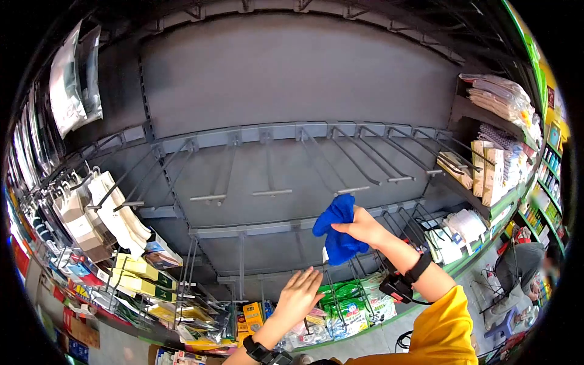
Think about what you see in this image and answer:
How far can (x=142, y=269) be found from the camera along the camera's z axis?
0.324 m

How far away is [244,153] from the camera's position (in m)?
0.397

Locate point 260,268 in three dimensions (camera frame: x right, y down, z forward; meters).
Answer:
(-0.121, 0.348, 0.705)

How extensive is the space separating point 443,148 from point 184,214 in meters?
0.850

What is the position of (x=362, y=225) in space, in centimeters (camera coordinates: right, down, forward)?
(12.9, 7.5, 30.9)

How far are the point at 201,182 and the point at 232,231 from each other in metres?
0.182

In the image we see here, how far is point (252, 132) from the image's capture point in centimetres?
36.3

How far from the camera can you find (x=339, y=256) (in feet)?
1.161

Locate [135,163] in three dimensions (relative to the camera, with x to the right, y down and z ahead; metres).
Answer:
(-0.372, -0.049, 0.337)

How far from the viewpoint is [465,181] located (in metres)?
0.419

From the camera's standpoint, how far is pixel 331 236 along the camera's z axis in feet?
1.232

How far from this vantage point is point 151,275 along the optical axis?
35.6 cm

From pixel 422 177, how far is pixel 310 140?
20.94 inches

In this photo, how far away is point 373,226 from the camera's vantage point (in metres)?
0.302

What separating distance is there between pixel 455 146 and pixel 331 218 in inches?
19.92

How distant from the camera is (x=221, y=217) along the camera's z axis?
50.8 cm
